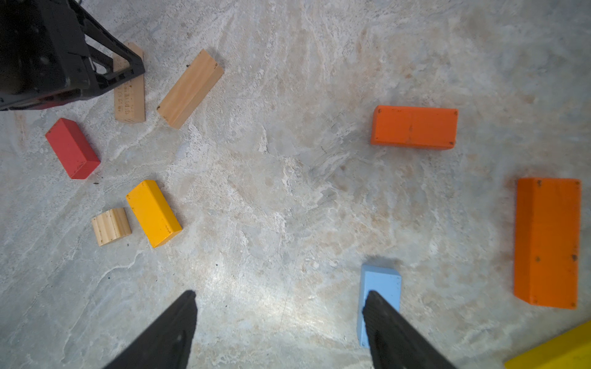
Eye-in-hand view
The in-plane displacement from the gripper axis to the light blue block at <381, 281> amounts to 8.3 cm right and 6.0 cm down.
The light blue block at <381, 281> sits 12.0 cm from the gripper's fingertips.
